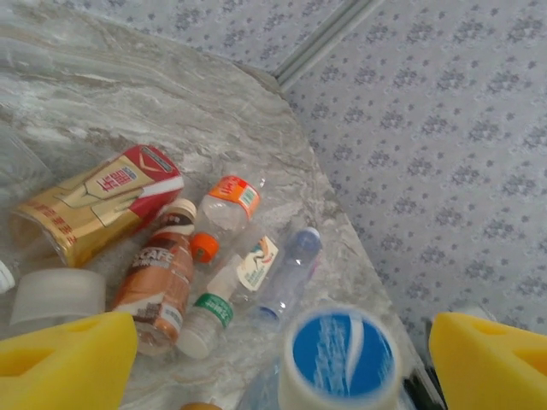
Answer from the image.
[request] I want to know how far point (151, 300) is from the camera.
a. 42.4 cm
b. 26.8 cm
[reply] b
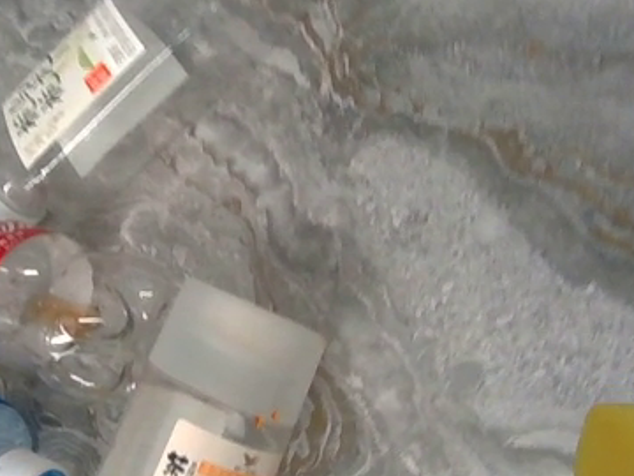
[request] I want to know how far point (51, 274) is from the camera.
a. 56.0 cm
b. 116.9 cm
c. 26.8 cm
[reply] c
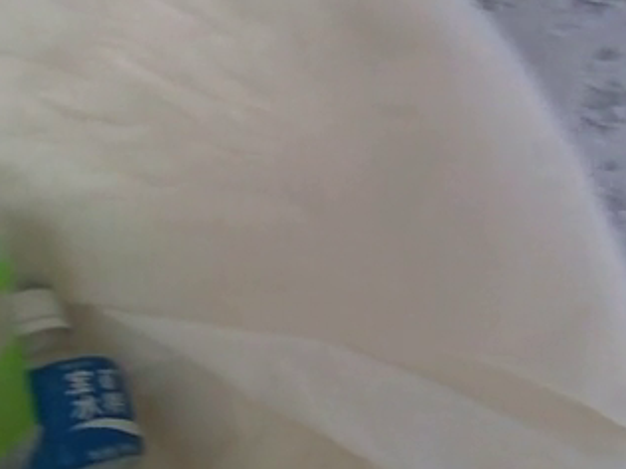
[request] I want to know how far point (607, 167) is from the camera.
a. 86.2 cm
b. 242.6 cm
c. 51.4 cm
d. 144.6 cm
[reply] c
